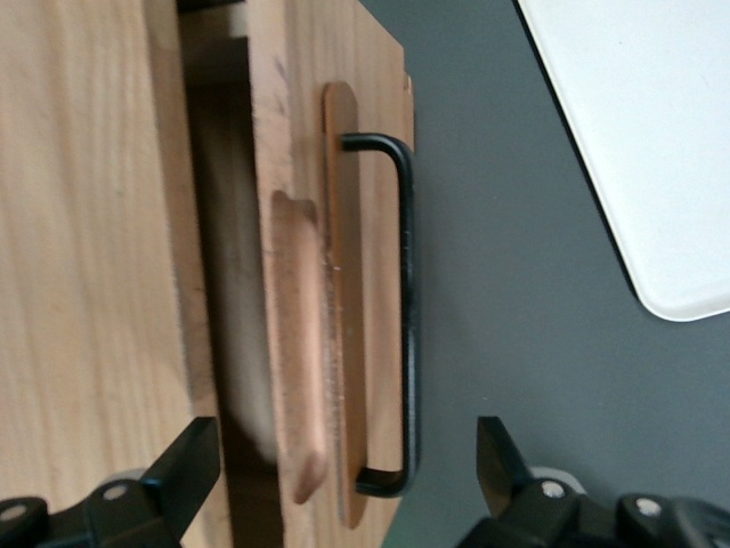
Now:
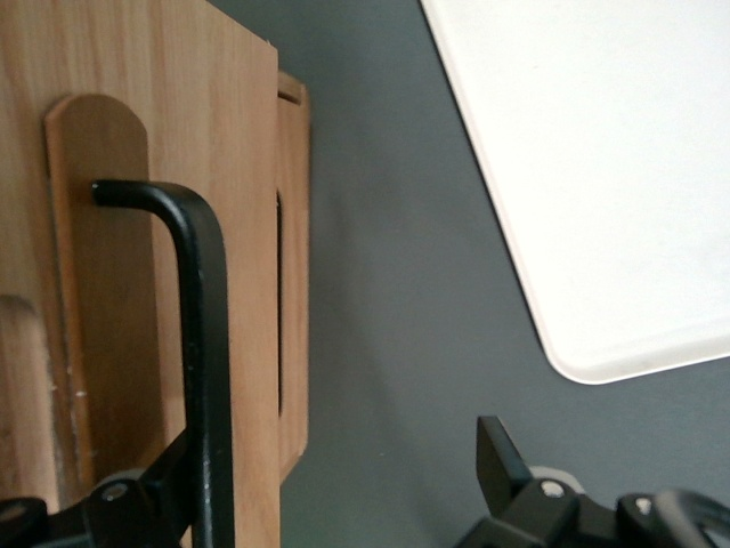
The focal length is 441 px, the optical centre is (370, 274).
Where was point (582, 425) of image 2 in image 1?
[673, 359]
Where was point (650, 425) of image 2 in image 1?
out of view
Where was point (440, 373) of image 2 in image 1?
[539, 320]
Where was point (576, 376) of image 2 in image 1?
[666, 314]
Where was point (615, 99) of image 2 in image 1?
[697, 64]
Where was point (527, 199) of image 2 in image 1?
[615, 160]
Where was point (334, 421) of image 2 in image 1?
[442, 369]
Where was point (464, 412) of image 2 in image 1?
[562, 354]
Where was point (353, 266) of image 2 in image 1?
[456, 230]
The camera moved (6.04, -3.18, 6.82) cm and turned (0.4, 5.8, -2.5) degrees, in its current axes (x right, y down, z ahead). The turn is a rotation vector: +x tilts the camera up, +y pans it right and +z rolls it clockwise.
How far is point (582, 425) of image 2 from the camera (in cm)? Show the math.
Match in image 1: (673, 359)
Lens distortion: small
Corrected for the turn = (673, 359) rotated by (-0.4, -5.8, 2.5) degrees = (608, 368)
Disparity in y = 368 - 425 = -57 px
Pixels from centre = 368 - 274 = 94 px
Depth = (focal length × move down - pixels from centre × move ahead) / disparity = (441 × (-3.18) - 94 × 6.82) / (-57) = (-1402.38 - 641.08) / (-57) = -2043.46 / (-57) = 35.9 cm
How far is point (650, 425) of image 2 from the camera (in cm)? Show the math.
Match in image 1: out of view, so can't triangulate
Estimated depth ≈ 35.2 cm
